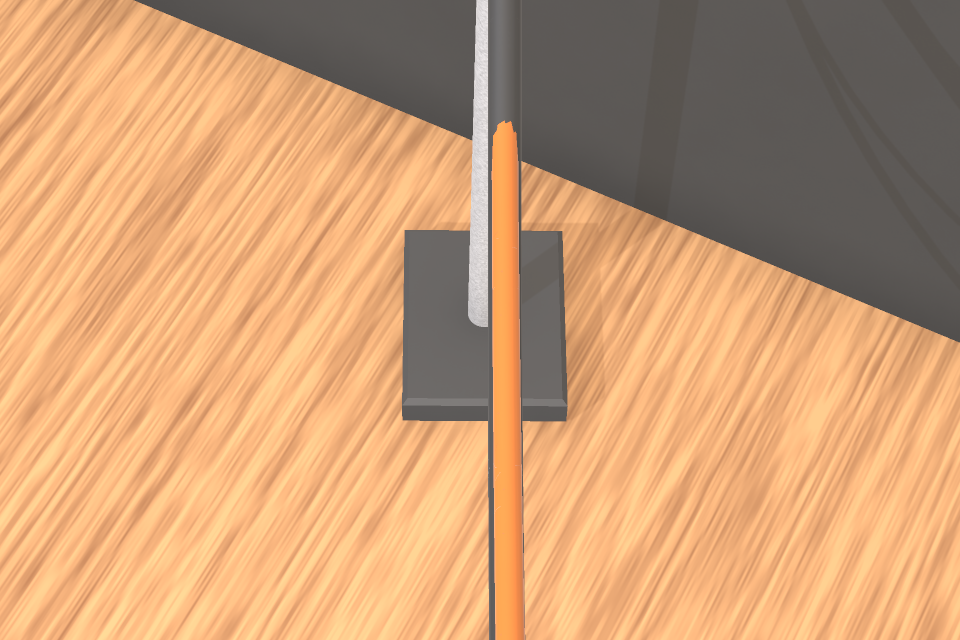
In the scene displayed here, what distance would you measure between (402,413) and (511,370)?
27.0 centimetres

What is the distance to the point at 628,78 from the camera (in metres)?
0.881

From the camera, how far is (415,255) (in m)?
0.910

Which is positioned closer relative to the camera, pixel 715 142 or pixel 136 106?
pixel 715 142

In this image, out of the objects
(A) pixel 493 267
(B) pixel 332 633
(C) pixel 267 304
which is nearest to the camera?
(A) pixel 493 267

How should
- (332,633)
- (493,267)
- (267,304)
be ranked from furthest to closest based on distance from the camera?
1. (267,304)
2. (332,633)
3. (493,267)

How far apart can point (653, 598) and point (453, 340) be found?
123 mm

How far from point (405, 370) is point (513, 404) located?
0.903 ft

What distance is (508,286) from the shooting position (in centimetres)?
62.5

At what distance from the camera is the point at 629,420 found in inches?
35.04

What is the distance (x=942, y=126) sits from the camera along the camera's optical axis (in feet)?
2.688

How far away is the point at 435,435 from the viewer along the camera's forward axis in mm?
885

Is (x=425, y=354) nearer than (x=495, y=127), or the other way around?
(x=495, y=127)

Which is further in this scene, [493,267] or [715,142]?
[715,142]

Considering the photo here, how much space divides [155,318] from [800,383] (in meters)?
0.247

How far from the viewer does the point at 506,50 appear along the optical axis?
64.6 centimetres

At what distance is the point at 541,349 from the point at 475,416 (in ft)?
0.116

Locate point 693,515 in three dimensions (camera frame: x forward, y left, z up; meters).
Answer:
(0.869, -0.078, -0.071)

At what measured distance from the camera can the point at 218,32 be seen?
985 mm

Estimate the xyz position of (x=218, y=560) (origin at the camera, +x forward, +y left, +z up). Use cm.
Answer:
(85.5, 9.4, -8.7)

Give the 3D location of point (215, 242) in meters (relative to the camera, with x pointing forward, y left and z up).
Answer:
(0.930, 0.104, 0.030)

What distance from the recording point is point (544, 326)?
89.4 cm

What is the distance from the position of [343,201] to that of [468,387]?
0.354ft
